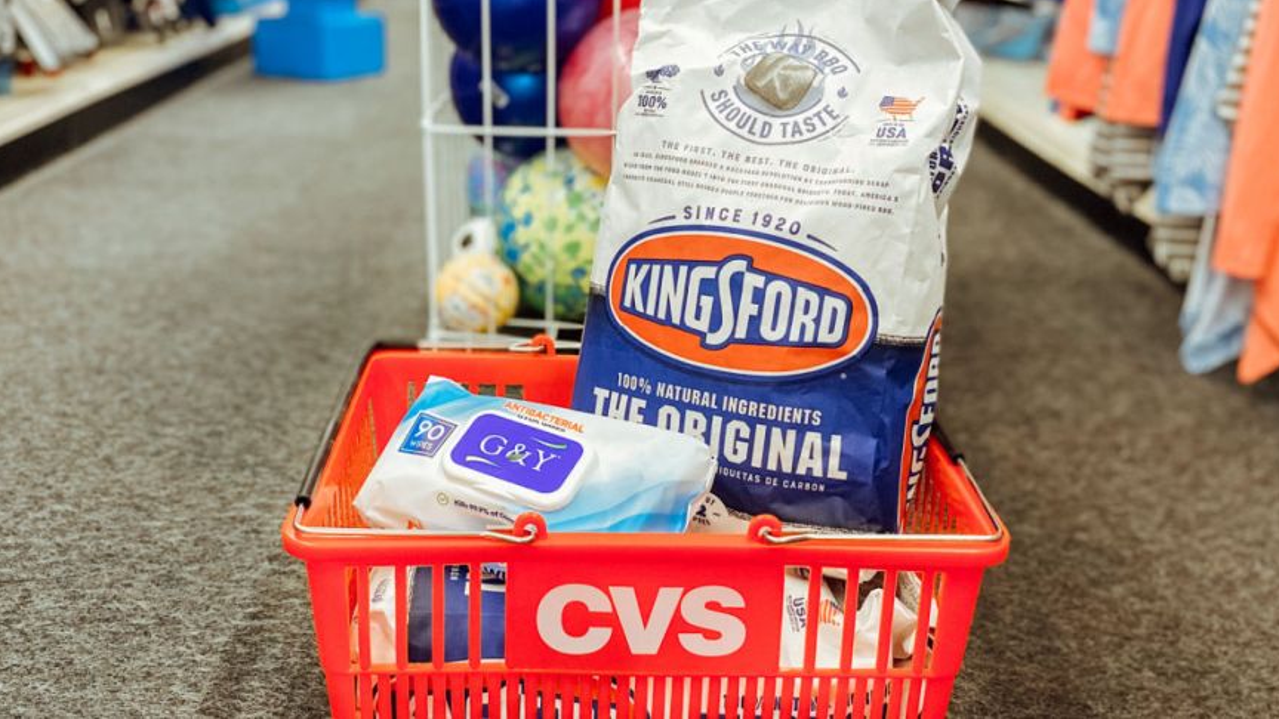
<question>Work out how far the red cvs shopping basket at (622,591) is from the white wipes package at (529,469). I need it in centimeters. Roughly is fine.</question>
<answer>11</answer>
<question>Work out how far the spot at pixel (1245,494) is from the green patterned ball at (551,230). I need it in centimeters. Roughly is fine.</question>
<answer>72</answer>
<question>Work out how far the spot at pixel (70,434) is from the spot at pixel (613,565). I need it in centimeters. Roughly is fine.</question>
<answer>79</answer>
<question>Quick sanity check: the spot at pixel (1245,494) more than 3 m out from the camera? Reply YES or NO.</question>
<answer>NO</answer>
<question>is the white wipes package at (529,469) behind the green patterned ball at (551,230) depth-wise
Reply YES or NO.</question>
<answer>NO</answer>
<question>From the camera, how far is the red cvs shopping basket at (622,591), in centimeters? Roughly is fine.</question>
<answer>104</answer>
